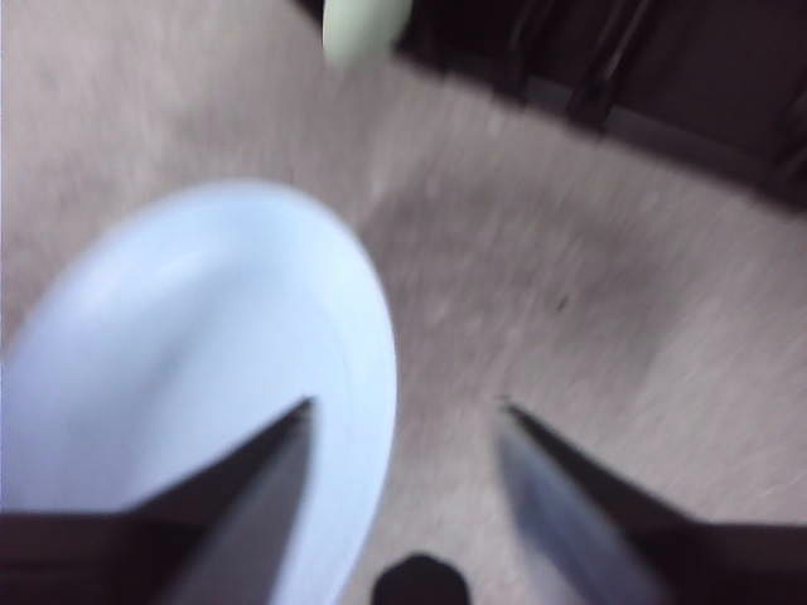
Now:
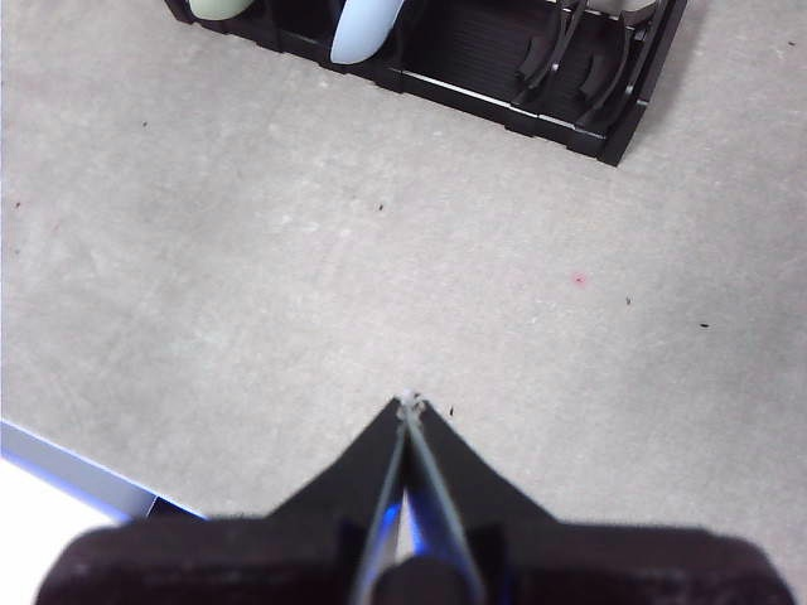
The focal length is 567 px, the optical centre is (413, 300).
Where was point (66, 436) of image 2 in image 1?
hidden
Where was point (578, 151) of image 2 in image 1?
out of view
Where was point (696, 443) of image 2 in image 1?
out of view
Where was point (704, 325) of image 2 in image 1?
out of view
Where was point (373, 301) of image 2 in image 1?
hidden
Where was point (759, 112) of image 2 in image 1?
out of view
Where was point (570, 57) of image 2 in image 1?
out of view
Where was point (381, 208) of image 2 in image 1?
[562, 307]
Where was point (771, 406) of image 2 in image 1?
out of view
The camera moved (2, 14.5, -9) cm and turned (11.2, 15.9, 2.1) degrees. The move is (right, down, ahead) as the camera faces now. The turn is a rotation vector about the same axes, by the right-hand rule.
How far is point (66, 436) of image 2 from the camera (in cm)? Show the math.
Match in image 1: hidden, so can't triangulate
Depth by eye ≈ 41.6 cm
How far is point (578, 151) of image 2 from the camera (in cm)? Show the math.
Match in image 1: out of view, so can't triangulate
Depth by eye ≈ 44.1 cm
